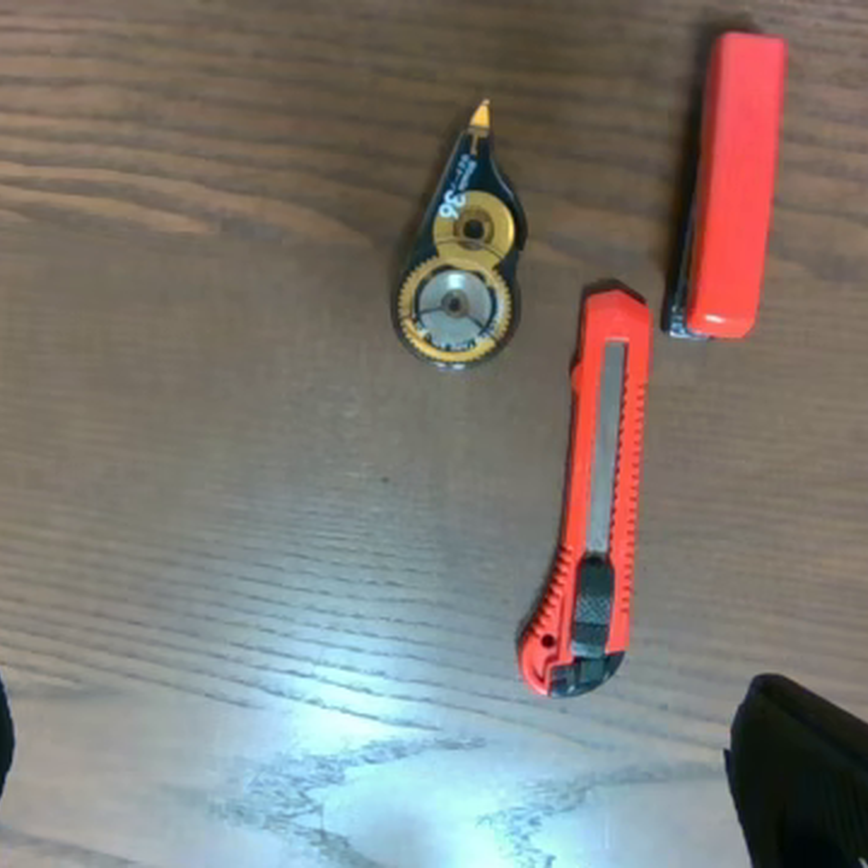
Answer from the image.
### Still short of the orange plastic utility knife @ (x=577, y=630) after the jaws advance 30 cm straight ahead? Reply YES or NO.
NO

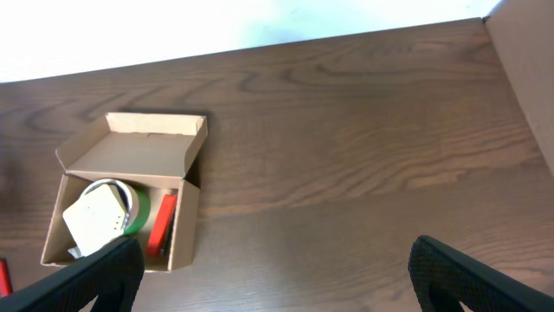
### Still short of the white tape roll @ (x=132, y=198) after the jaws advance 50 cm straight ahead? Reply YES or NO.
NO

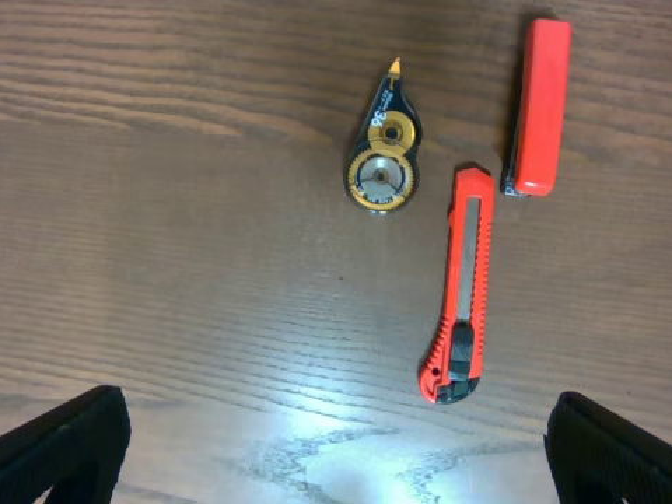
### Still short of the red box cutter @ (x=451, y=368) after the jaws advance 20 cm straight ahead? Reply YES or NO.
NO

